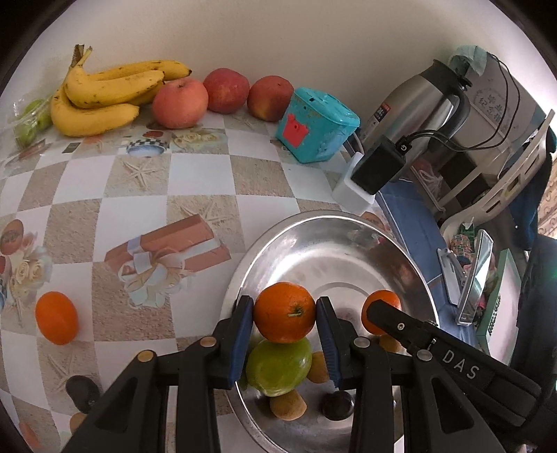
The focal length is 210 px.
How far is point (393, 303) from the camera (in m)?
0.157
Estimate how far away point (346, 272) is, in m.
0.210
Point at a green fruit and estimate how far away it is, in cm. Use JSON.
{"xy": [275, 367], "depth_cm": 11.2}
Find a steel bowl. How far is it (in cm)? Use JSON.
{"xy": [333, 253], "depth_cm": 21.1}
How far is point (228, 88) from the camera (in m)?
0.231
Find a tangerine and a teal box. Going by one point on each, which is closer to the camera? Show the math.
Tangerine: pixel (285, 307), depth: about 10.8 cm
Teal box: pixel (316, 124), depth: about 22.2 cm
Depths: 10.8 < 22.2
Closer to the camera: tangerine
